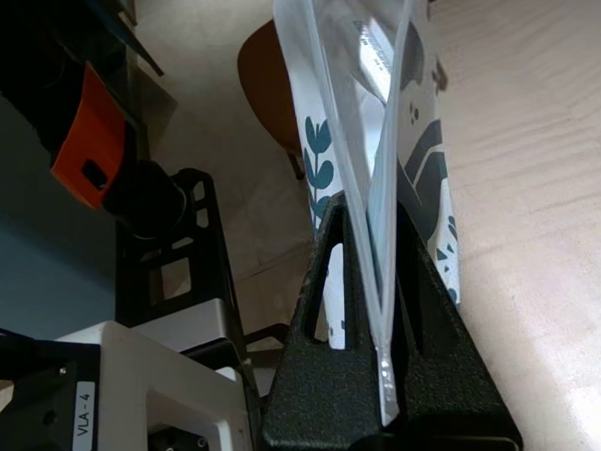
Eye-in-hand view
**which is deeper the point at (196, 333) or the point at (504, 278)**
the point at (196, 333)

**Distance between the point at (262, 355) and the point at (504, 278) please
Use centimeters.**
approx. 68.4 cm

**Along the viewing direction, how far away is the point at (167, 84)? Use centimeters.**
approx. 200.7 cm

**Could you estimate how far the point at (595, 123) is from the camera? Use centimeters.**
approx. 31.5 cm

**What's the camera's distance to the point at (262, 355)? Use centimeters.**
approx. 91.0 cm

